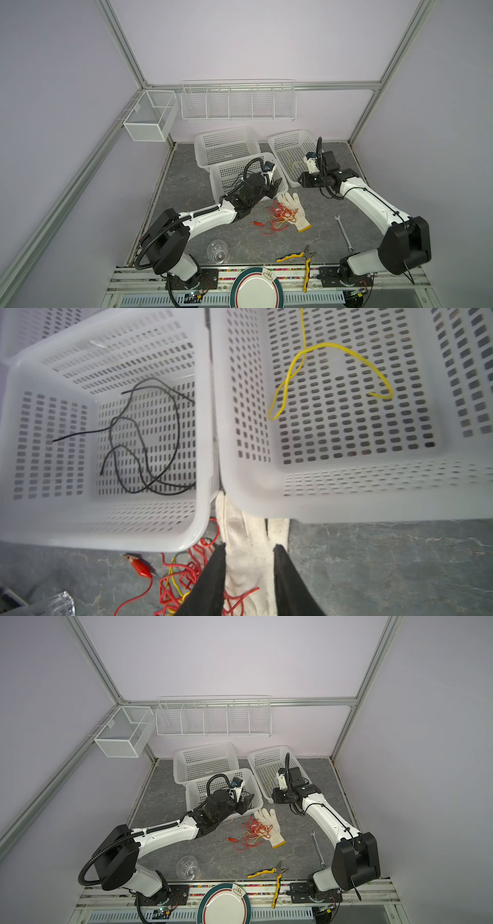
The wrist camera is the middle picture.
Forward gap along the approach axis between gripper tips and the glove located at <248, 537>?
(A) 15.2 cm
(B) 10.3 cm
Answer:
B
